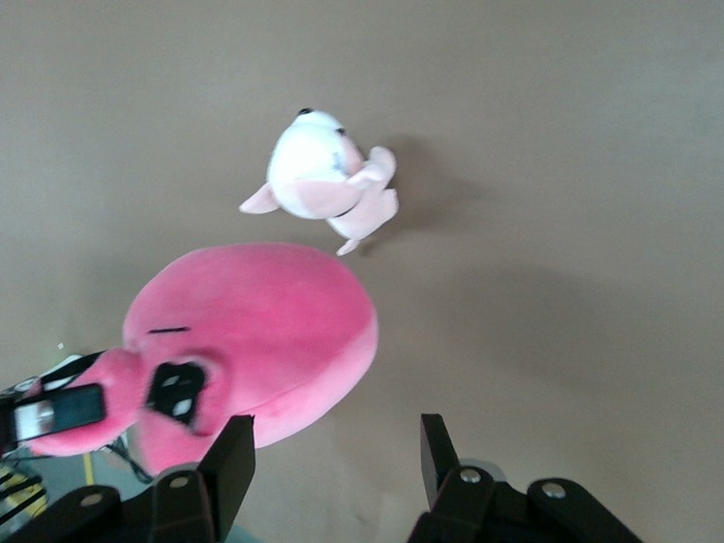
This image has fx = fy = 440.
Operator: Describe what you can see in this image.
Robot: Two soft toys, a big bright pink one and a little pale pink-and-white one, are on a plain greyish-beige surface, with black gripper fingers at the bottom and some dark equipment at the left.
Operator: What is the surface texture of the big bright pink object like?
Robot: Soft, short plush fabric
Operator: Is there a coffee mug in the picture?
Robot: No, there isn't.
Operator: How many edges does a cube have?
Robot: A cube has twelve edges.
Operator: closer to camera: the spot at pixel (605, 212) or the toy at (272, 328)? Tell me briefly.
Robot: The toy at (272, 328) is nearer.
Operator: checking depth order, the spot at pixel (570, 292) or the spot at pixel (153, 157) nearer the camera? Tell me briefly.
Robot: The spot at pixel (570, 292) is the nearer one.
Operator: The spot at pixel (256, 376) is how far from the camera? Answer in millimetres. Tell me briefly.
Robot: Its depth is about 247 millimetres.
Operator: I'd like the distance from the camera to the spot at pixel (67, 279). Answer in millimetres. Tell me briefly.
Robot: Close to 921 millimetres.
